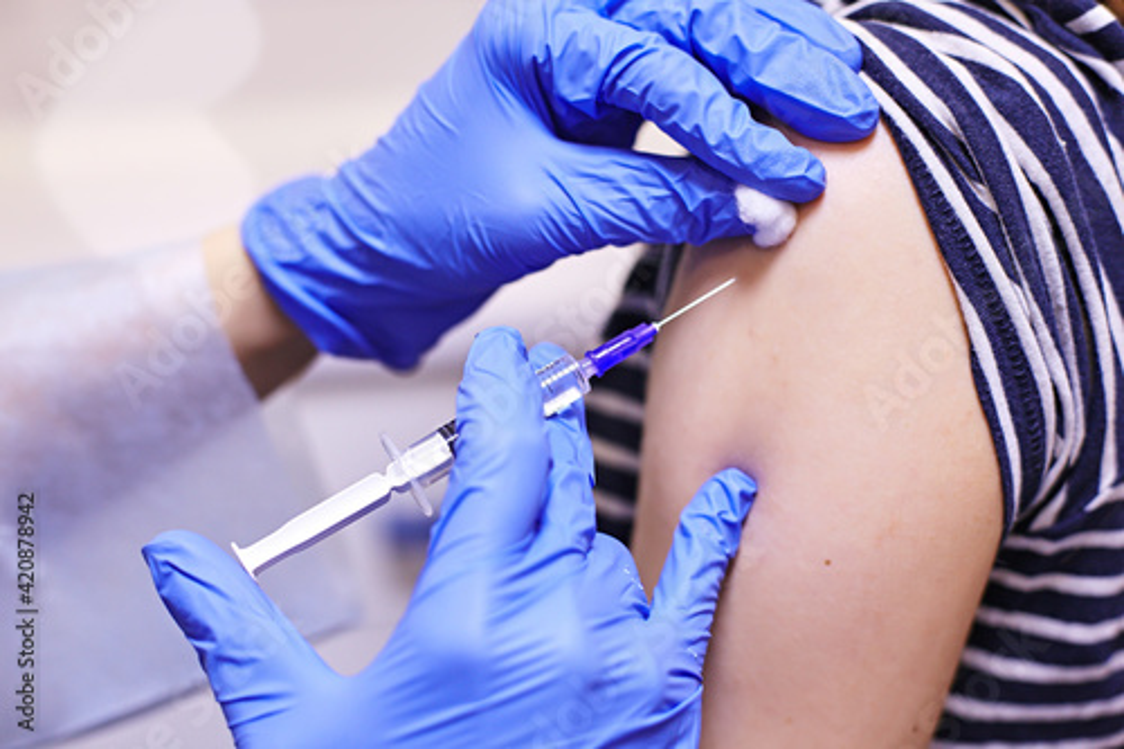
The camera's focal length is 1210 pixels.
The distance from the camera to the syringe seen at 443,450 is 32cm.
